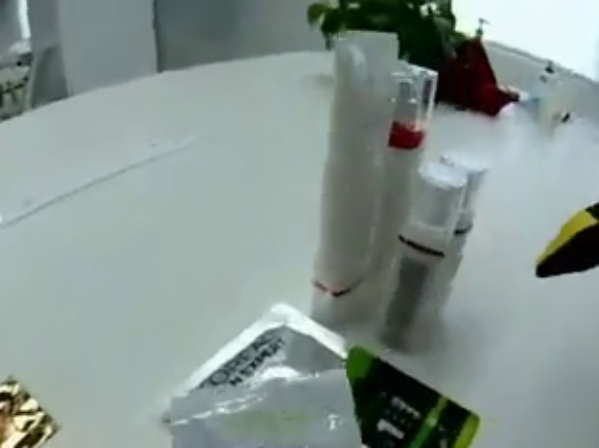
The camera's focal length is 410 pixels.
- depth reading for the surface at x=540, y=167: 25.7in
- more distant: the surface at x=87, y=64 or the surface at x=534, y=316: the surface at x=87, y=64
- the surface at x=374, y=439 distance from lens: 7.8in
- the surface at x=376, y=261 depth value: 10.2in
